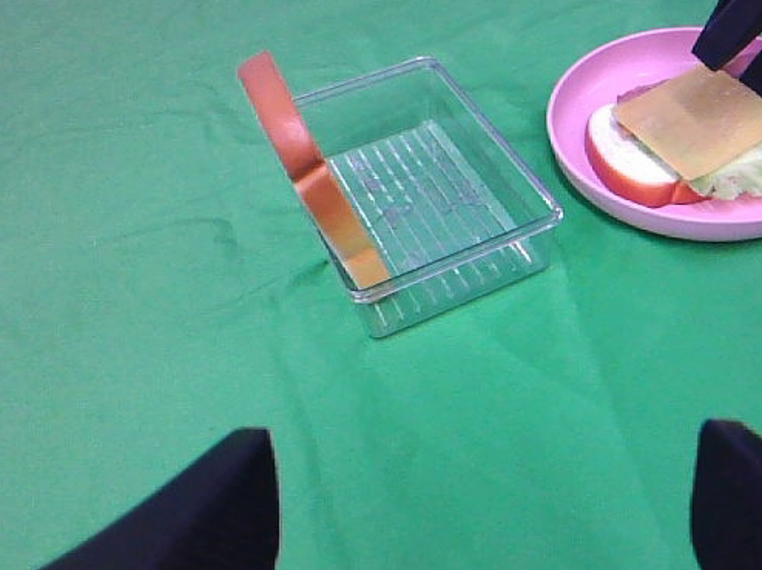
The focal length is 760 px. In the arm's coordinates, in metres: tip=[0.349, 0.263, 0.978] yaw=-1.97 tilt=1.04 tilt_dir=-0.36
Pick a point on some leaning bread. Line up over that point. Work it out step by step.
Leaning bread: at (307, 173)
Spot straight below the gripper: below the picture
Offset right in the picture ≈ -0.094 m
Offset up in the picture ≈ 0.230 m
Picture right, in the arm's axes = (cos(yaw), sin(yaw)) = (cos(-1.97), sin(-1.97)) = (-0.389, -0.921)
Picture up, in the arm's axes = (-sin(yaw), cos(yaw)) = (0.921, -0.389)
Move = offset right * picture right + offset up * picture up = -0.094 * (-0.389, -0.921) + 0.230 * (0.921, -0.389) = (0.248, -0.003) m
Goal = tip + move = (0.349, 0.263) + (0.248, -0.003) = (0.597, 0.260) m
Length of the move = sqrt(0.248^2 + (-0.003)^2) = 0.248 m
Lined up already (within 0.02 m)? 0.248 >= 0.02, so no
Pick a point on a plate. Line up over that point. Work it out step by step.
Plate: at (716, 228)
Spot straight below the gripper: below the picture
Offset right in the picture ≈ 0.133 m
Offset up in the picture ≈ 0.260 m
Picture right, in the arm's axes = (cos(yaw), sin(yaw)) = (cos(-1.97), sin(-1.97)) = (-0.389, -0.921)
Picture up, in the arm's axes = (-sin(yaw), cos(yaw)) = (0.921, -0.389)
Move = offset right * picture right + offset up * picture up = 0.133 * (-0.389, -0.921) + 0.260 * (0.921, -0.389) = (0.188, -0.224) m
Goal = tip + move = (0.349, 0.263) + (0.188, -0.224) = (0.537, 0.039) m
Length of the move = sqrt(0.188^2 + (-0.224)^2) = 0.292 m
Lined up already (within 0.02 m)? 0.292 >= 0.02, so no
